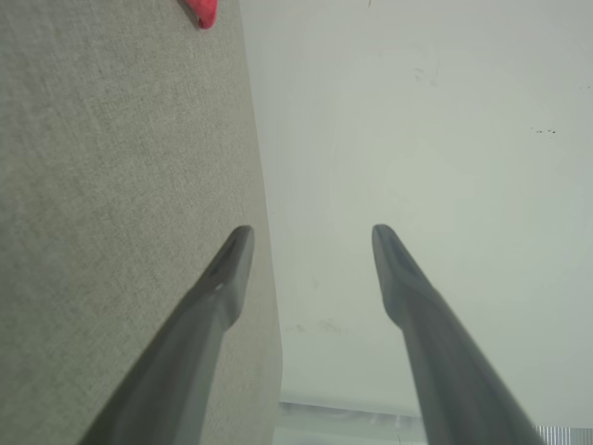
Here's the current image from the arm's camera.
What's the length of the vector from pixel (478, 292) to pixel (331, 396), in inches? 28.6 inches
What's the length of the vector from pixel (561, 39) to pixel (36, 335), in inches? 27.6 inches
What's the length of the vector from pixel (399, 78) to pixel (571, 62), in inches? 11.2 inches
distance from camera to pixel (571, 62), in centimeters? 43.9 centimeters
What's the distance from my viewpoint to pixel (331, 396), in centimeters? 116.8 centimeters
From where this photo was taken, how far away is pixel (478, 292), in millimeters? 754 millimeters
